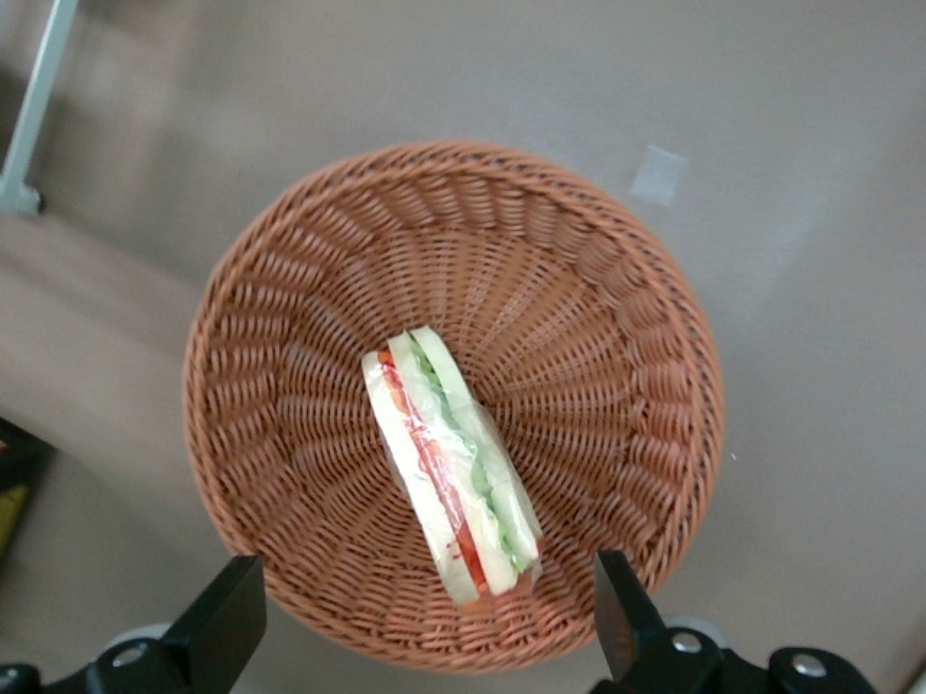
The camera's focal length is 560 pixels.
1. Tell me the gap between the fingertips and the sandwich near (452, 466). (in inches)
4.2 in
